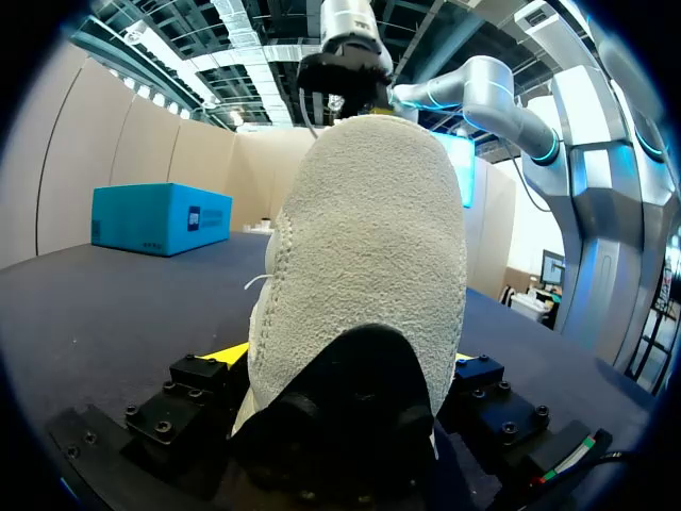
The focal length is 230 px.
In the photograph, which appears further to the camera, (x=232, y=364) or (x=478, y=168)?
(x=478, y=168)

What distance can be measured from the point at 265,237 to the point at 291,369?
33.75 inches

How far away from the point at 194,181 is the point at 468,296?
264.8 cm

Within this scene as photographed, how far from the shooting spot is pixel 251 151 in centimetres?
225.8

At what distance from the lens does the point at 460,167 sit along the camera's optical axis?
166.7 cm

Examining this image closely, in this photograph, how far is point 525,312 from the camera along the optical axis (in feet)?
4.94

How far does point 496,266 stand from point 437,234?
3.00 meters

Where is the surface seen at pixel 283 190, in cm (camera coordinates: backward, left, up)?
(-225.3, 58.4, 74.6)

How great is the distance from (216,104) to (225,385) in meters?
5.84

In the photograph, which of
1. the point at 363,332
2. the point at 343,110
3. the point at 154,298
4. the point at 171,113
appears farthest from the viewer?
the point at 171,113

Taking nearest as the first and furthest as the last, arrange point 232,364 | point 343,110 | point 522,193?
point 232,364, point 343,110, point 522,193

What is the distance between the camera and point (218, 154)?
2.16 metres

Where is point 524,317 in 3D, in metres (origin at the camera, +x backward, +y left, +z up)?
(-0.275, -0.312, -0.096)

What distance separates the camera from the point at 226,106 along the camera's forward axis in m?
3.90

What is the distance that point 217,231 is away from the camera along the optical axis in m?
0.58

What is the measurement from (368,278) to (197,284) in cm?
27.0

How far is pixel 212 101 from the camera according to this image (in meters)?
3.61

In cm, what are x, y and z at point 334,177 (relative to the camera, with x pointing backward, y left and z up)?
(-6.0, 0.1, 2.3)

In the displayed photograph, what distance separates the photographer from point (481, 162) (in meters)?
2.04

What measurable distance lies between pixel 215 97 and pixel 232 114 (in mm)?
674

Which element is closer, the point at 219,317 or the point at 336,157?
the point at 336,157

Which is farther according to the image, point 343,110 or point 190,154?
point 190,154

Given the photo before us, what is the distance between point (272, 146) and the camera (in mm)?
2212
